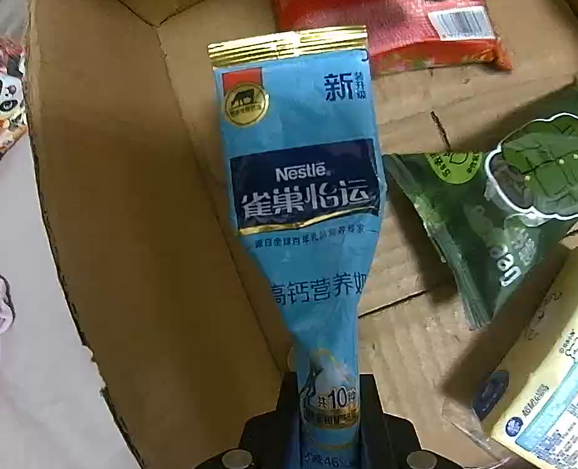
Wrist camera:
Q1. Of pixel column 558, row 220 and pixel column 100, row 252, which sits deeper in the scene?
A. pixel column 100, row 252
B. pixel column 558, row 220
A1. B. pixel column 558, row 220

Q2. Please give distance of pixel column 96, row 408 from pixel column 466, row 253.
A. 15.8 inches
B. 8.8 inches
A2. B. 8.8 inches

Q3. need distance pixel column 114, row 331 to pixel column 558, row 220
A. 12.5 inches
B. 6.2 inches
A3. B. 6.2 inches

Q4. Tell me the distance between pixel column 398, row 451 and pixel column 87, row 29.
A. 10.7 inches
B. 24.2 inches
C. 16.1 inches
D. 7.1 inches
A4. D. 7.1 inches

